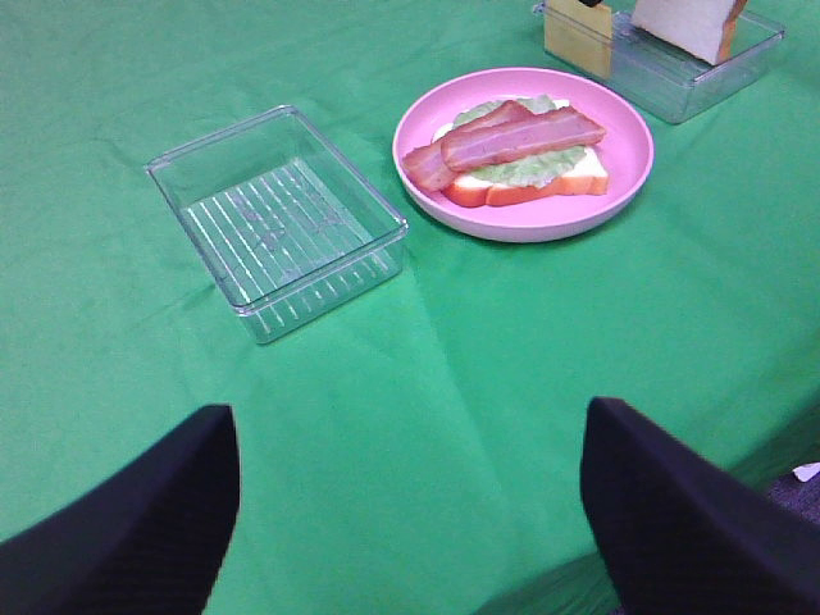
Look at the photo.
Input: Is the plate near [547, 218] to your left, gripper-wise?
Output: No
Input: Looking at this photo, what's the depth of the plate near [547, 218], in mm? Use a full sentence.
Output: The camera is separated from the plate near [547, 218] by 500 millimeters.
